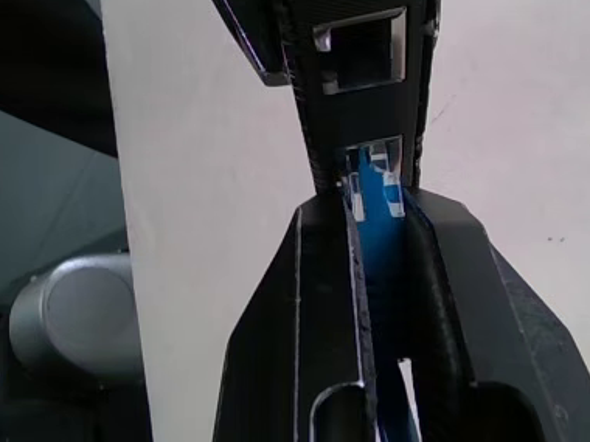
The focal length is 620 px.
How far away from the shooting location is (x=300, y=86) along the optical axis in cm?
8.1

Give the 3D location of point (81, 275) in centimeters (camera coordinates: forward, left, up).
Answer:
(40.4, 13.7, -3.4)

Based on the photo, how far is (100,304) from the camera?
0.40m

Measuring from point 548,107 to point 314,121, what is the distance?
0.15 meters

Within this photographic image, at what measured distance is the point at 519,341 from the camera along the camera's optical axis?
0.210 ft

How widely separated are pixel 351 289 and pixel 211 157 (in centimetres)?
17.8

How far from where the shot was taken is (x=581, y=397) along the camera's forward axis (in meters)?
0.06

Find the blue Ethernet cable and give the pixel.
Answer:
[381, 247]

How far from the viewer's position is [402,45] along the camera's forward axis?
7.9cm

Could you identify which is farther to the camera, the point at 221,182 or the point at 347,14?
the point at 221,182

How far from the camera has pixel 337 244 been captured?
76 millimetres

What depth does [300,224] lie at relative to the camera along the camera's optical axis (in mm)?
81

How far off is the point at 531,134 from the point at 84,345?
0.29 metres

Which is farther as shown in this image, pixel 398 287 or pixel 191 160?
pixel 191 160

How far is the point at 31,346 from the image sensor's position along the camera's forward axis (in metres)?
0.38

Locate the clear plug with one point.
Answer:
(374,194)

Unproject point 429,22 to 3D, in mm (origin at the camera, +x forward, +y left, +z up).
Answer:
(77, -18, 26)

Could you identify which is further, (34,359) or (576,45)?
(34,359)
